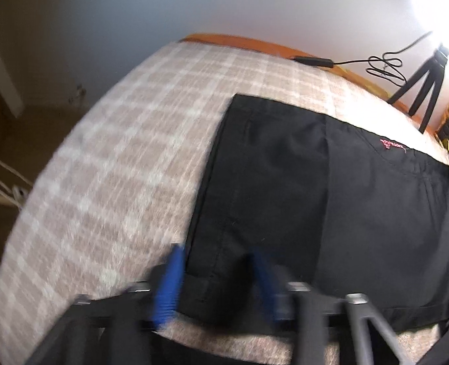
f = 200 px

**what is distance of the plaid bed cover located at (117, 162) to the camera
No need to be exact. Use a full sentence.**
The plaid bed cover located at (117, 162) sits 0.15 meters from the camera.

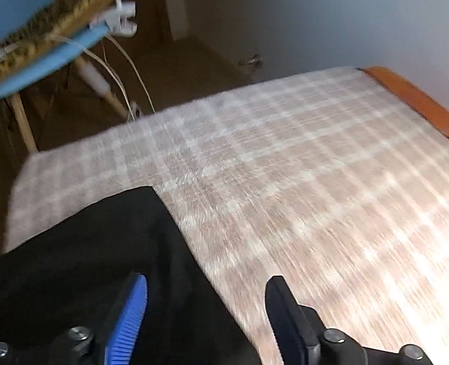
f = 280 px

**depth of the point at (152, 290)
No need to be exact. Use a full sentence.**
The camera is separated from the point at (152, 290) by 0.19 meters.

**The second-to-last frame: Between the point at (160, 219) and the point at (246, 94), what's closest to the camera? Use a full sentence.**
Of the point at (160, 219) and the point at (246, 94), the one in front from the camera's view is the point at (160, 219).

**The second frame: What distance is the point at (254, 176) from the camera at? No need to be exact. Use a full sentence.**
The point at (254, 176) appears at a camera distance of 0.26 meters.

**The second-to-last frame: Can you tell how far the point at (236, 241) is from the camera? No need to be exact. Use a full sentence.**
The picture puts the point at (236, 241) at a depth of 0.12 meters.

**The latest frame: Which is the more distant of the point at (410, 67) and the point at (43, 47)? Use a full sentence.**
Of the point at (410, 67) and the point at (43, 47), the camera is farther from the point at (43, 47).

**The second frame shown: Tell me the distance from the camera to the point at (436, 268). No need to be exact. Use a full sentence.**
The estimated depth of the point at (436, 268) from the camera is 0.19 meters.

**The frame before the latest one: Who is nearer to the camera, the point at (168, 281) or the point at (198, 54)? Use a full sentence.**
Of the point at (168, 281) and the point at (198, 54), the shallower in depth is the point at (168, 281).

